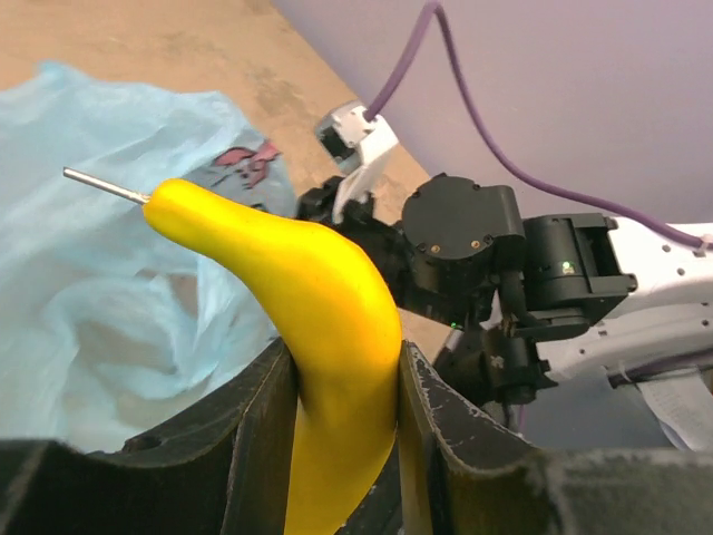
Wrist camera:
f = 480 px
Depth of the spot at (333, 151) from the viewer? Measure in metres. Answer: 0.319
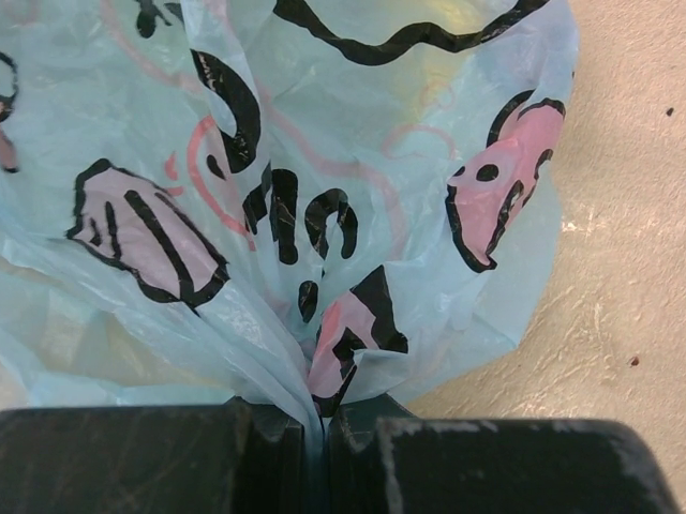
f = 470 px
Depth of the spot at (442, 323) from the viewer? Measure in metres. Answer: 0.094
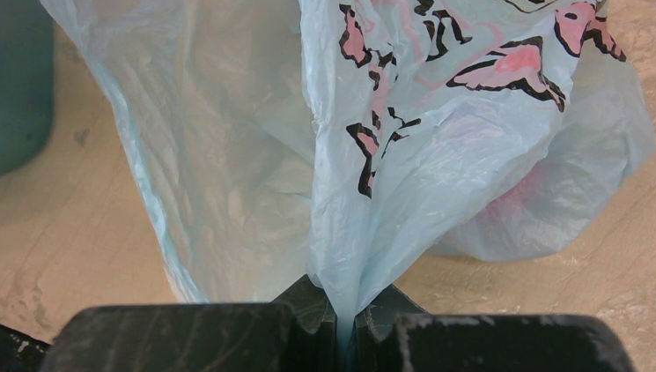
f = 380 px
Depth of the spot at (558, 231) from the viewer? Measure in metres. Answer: 0.205
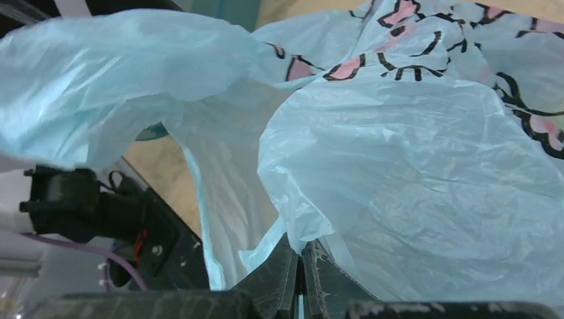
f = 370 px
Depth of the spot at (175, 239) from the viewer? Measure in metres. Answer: 0.496
